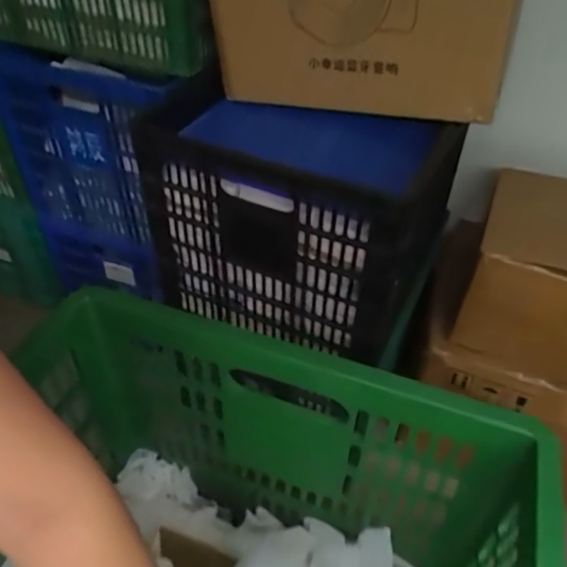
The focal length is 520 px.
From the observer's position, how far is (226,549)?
2.056 ft

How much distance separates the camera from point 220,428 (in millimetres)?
606

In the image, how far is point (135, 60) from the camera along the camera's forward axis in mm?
966

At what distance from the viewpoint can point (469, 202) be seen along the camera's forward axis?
127.1cm

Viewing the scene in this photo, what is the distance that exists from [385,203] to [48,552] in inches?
21.48

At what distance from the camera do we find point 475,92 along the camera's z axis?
2.514 ft

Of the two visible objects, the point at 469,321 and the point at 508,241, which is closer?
the point at 469,321

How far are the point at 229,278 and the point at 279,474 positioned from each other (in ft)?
1.314

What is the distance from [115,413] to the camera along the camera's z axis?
26.17 inches

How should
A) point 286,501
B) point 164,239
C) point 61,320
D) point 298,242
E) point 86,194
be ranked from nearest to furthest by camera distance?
point 61,320, point 286,501, point 298,242, point 164,239, point 86,194

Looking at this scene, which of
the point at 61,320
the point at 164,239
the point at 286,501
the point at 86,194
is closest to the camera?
the point at 61,320

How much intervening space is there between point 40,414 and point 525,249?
1.138 metres

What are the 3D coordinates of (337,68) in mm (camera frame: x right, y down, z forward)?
(88, -349, 852)

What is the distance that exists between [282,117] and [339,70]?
121 mm

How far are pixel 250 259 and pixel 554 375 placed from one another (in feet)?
1.956

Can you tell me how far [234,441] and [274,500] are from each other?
11.3cm

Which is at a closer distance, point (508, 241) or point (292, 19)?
point (292, 19)

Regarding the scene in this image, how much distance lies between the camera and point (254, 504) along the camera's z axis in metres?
0.686

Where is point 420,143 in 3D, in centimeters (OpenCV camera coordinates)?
(20.9, -21.4, 80.0)

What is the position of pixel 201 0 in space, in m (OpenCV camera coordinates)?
(-0.132, -0.458, 0.848)

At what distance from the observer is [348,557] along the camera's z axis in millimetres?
603

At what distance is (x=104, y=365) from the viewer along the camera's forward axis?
2.011 ft

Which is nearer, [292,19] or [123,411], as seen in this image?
[123,411]
